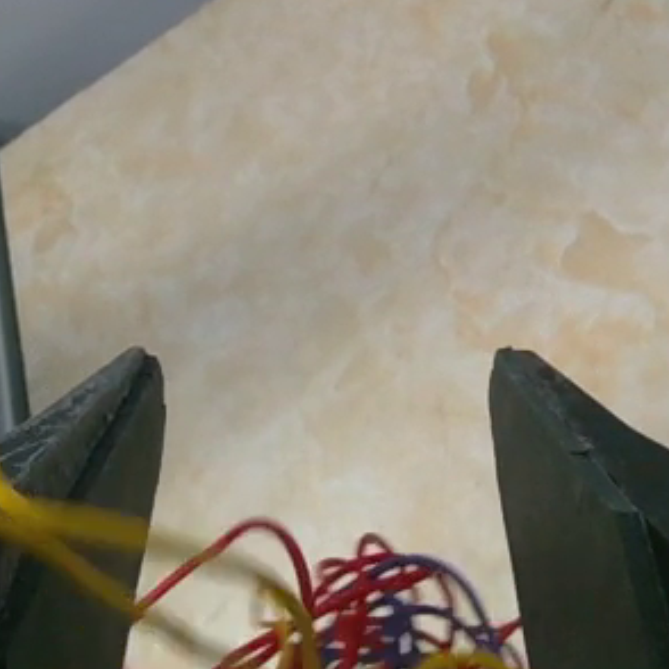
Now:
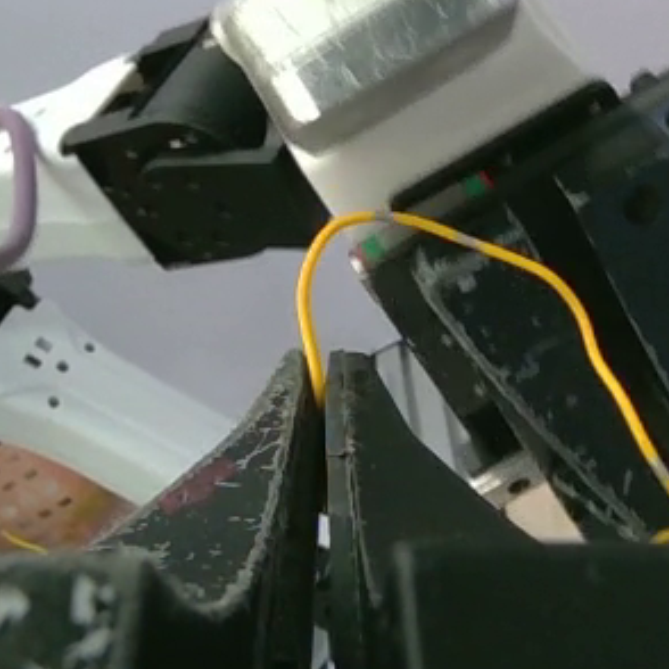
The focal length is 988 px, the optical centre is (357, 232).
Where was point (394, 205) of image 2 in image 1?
moved
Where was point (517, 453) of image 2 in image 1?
moved
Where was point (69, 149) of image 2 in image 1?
moved
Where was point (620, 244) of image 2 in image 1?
moved
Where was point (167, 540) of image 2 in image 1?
on the gripper
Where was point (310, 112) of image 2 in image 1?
moved
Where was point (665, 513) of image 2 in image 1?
moved
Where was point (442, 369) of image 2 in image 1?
moved
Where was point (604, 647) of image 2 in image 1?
on the gripper
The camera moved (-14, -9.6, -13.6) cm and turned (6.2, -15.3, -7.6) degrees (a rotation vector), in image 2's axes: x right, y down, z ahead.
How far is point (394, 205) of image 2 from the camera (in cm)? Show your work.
Match in image 1: it moved, so can't triangulate
Depth ≈ 19.2 cm
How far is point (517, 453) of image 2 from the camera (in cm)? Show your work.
Match in image 1: it moved, so can't triangulate
Depth ≈ 23.9 cm
